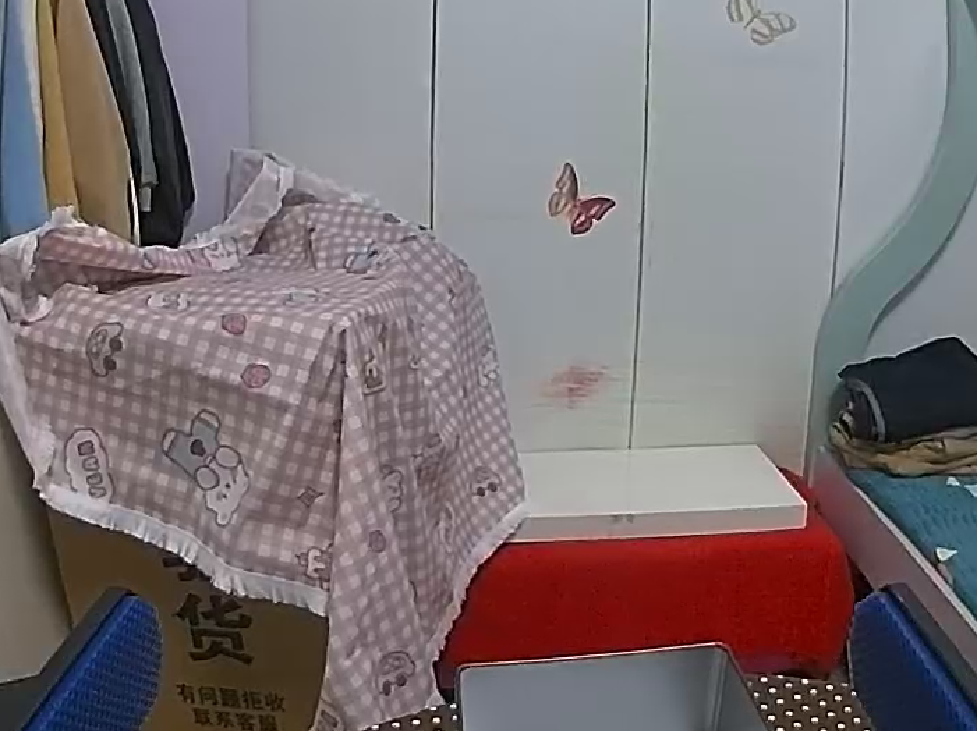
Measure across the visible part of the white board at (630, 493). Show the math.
True size ≈ 49.3 cm
Endpoints: (525, 497), (789, 487)
Size in pixels = √((789 - 525)² + (497 - 487)²) = 264 px
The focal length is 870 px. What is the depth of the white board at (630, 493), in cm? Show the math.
Distance from the camera = focal length · true size / size in pixels = 870 · 49.3 / 264 = 162.5 cm
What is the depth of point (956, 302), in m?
1.680
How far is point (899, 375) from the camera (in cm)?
153.3
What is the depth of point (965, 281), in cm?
166.8
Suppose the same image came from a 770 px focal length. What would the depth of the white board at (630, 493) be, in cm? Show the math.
Distance from the camera = focal length · true size / size in pixels = 770 · 49.3 / 264 = 143.8 cm
